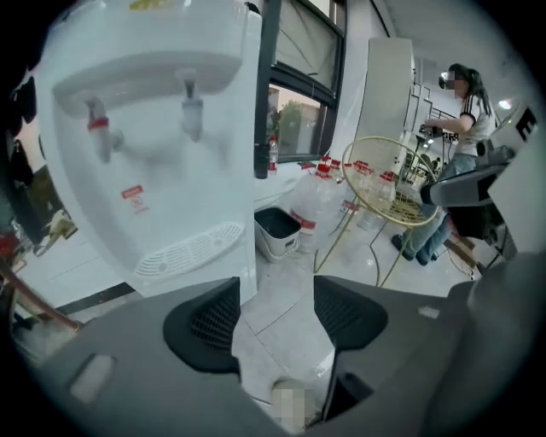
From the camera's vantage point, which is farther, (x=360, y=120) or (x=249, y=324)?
(x=360, y=120)

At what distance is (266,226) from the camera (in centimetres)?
73.5

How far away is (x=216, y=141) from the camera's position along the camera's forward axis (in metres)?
0.18

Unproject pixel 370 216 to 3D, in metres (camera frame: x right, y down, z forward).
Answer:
(0.837, 0.003, 0.984)

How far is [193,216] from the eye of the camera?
216mm

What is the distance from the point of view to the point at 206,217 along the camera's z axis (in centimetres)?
23.7

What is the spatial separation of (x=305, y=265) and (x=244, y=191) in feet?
2.10

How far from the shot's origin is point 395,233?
1033 mm

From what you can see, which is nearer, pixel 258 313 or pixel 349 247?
pixel 258 313

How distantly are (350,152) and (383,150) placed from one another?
0.34m

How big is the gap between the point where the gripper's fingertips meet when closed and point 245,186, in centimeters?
17.4

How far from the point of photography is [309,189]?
62.1 cm

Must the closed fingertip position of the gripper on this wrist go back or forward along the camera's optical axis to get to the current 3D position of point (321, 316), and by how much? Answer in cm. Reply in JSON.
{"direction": "back", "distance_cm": 3.2}

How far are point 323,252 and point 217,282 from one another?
0.84 m

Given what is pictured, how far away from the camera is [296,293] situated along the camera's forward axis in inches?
23.16

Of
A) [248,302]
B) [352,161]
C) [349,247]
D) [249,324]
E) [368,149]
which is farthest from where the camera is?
[352,161]

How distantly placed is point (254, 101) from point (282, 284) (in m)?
0.71

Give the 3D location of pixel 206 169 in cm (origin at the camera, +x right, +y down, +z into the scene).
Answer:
(-11.5, -7.7, 19.2)

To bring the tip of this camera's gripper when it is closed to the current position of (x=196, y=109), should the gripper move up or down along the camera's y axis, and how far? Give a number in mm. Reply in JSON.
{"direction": "up", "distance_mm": 172}

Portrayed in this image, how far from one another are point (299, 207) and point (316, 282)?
0.61 m

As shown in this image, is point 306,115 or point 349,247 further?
point 306,115

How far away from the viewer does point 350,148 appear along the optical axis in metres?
1.14

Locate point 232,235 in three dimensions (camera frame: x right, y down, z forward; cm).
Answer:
(-9.0, 4.0, 25.9)

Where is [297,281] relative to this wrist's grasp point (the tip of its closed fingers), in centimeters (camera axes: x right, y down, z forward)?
(10.9, 29.7, 53.1)

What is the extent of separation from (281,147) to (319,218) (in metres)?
0.77

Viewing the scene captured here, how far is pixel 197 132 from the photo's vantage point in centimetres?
12.4

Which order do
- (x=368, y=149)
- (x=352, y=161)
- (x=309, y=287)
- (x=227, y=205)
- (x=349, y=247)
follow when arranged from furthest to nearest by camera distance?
(x=352, y=161) → (x=368, y=149) → (x=349, y=247) → (x=309, y=287) → (x=227, y=205)
